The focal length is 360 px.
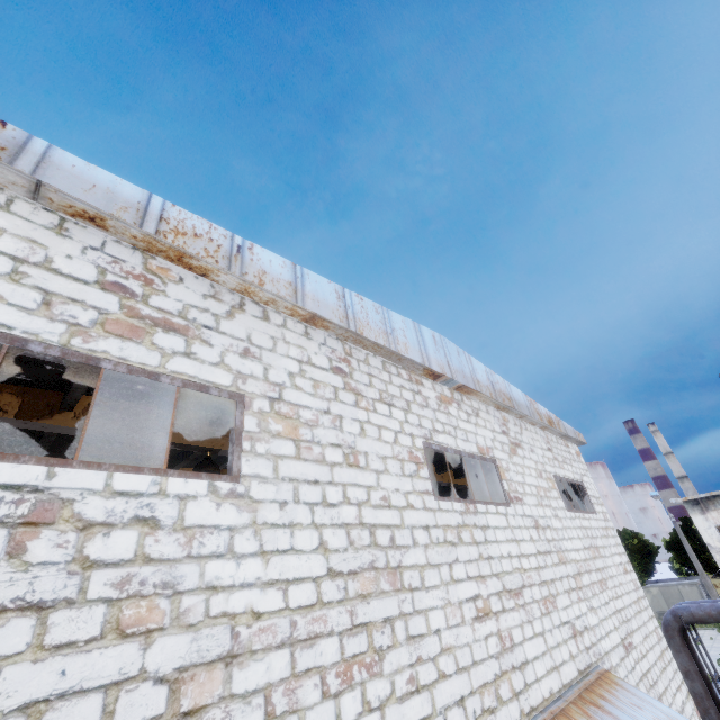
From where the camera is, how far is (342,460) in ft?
16.3

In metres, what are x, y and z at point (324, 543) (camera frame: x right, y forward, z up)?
(-0.41, 4.18, -2.13)

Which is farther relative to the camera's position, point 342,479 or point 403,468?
point 403,468

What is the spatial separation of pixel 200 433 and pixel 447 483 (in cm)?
1041

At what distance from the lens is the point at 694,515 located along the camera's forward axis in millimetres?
26953

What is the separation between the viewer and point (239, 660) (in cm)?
307

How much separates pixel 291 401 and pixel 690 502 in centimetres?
3588

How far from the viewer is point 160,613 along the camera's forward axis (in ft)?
9.34

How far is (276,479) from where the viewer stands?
4.12 meters

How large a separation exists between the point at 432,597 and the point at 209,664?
10.3ft

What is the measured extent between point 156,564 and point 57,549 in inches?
27.7

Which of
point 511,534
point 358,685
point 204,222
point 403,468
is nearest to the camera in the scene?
point 358,685

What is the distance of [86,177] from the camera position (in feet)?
12.6

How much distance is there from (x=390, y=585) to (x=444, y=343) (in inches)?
217

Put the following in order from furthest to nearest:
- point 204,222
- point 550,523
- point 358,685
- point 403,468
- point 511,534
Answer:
point 550,523 → point 511,534 → point 403,468 → point 204,222 → point 358,685

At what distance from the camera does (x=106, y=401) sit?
293 inches

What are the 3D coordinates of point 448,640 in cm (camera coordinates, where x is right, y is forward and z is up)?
(118, 482, -376)

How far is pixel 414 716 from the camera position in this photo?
397 cm

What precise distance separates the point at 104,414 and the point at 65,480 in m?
5.35

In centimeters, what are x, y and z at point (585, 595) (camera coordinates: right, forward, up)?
(529, 845, -553)

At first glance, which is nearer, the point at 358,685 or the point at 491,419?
the point at 358,685

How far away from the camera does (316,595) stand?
382 centimetres

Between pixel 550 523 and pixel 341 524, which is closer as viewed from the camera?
pixel 341 524
